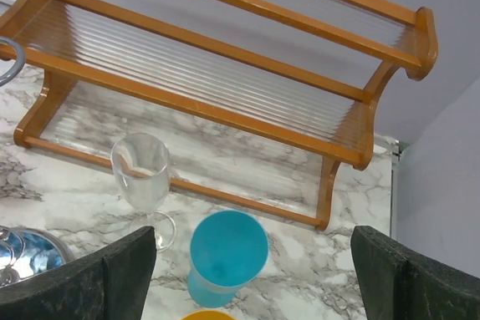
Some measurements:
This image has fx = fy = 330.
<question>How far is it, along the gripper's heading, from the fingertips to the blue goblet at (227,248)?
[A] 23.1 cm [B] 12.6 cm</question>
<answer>B</answer>
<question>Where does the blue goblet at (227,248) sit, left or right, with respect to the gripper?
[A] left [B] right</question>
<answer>A</answer>
